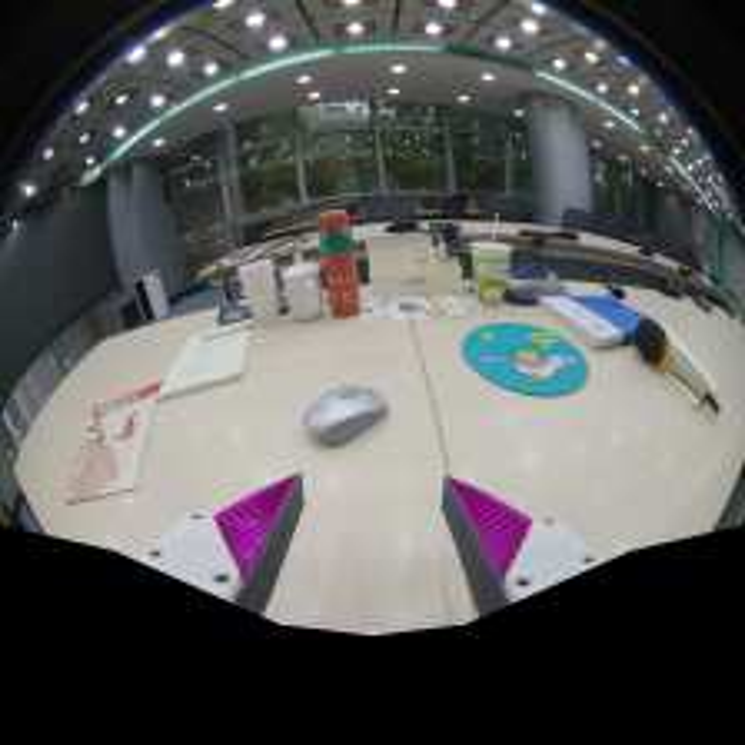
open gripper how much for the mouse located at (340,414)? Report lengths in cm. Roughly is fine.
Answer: I'd estimate 5 centimetres.
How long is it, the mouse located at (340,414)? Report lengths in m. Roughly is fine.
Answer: Maybe 0.09 metres.
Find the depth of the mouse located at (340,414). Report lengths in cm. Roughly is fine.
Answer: That's 31 centimetres.
